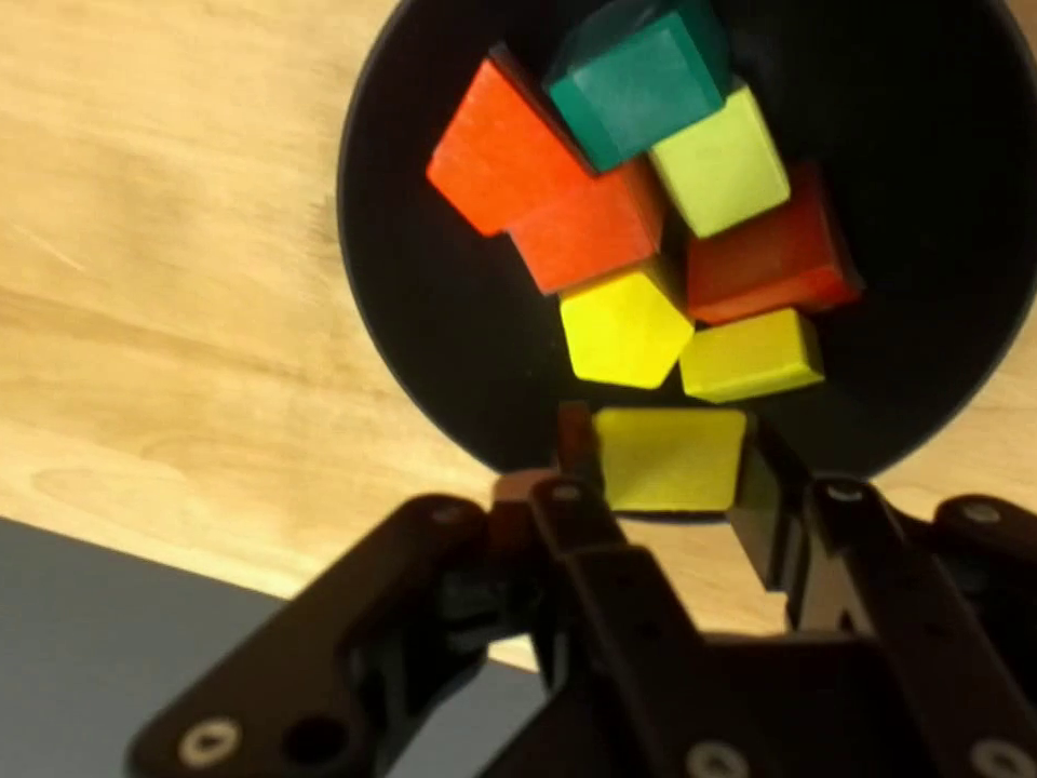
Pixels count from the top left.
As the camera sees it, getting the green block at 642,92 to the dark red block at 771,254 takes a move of 39 millimeters right, 35 millimeters down and 25 millimeters forward.
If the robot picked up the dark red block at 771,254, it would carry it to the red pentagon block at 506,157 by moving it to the left in the frame.
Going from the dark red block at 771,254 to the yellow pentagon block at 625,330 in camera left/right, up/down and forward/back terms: 38 millimeters left, 20 millimeters down and 16 millimeters forward.
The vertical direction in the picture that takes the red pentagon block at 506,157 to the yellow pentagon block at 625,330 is down.
